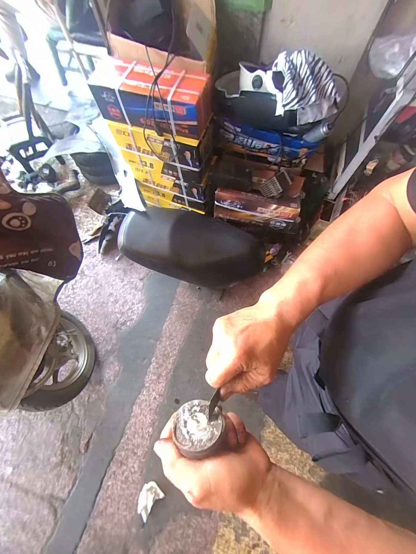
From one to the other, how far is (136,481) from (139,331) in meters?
0.647

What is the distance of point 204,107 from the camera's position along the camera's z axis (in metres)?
0.836

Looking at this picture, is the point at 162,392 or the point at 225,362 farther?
the point at 162,392

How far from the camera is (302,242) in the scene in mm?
1313

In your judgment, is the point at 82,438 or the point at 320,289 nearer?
the point at 320,289

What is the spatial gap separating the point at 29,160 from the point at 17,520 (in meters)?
1.925

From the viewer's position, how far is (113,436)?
1.071 meters

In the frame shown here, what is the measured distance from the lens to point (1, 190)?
26.88 inches

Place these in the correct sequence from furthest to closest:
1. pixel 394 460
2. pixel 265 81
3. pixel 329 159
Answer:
pixel 329 159 → pixel 265 81 → pixel 394 460

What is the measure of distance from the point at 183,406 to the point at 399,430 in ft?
0.648

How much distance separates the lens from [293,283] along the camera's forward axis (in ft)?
0.934

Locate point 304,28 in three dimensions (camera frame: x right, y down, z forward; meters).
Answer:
(0.340, -0.871, 0.808)

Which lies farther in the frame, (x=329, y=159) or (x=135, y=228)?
(x=329, y=159)

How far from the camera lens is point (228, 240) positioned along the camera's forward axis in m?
1.074

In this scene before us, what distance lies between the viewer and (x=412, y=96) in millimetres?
729

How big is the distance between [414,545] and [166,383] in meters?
1.055

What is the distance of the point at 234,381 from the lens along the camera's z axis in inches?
9.92

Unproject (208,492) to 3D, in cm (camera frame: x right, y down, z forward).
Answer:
(0.1, 18.9, 20.1)

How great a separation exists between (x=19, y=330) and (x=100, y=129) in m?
1.210

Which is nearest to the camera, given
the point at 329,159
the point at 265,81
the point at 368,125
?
the point at 265,81

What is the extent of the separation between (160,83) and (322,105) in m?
0.546

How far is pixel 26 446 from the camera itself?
1.051m

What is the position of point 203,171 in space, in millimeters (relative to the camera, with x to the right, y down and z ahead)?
(-19, -452, 996)
